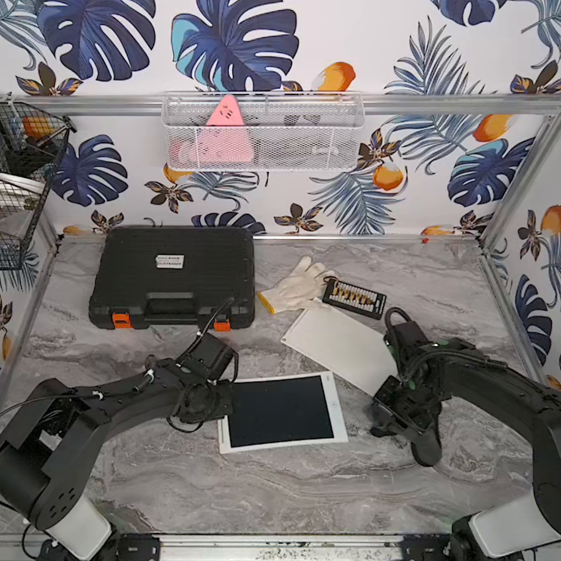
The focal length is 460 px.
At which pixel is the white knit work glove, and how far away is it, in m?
(304, 283), 1.140 m
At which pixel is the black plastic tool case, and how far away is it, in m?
(154, 278), 1.077 m
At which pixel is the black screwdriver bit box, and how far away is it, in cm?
(369, 303), 108.8 cm
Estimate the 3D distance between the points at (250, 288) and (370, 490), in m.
0.484
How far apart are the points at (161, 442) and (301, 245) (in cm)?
63.2
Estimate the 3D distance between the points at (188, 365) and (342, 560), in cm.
42.1
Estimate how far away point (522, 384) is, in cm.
55.0
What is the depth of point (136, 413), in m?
0.561
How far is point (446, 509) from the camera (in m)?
0.817
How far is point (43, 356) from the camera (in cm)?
101.4
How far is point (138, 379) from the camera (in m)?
0.604
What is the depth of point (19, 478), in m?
0.474
